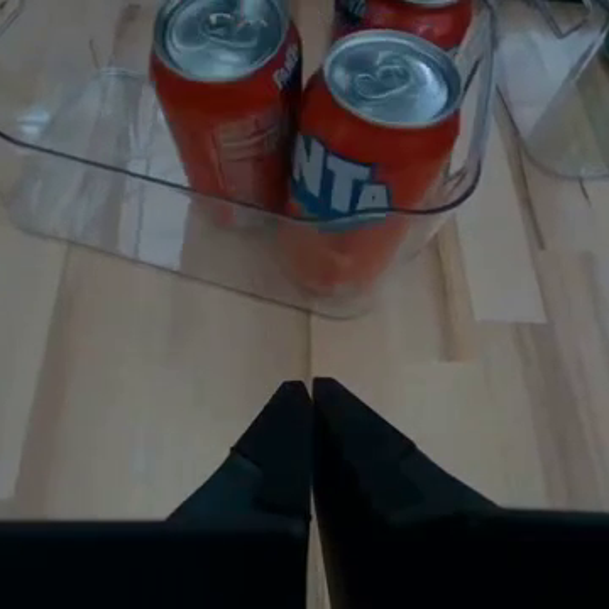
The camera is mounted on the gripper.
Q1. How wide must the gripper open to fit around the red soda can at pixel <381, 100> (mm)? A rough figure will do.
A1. About 64 millimeters

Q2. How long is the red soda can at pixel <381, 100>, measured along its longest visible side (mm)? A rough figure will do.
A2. About 128 millimeters

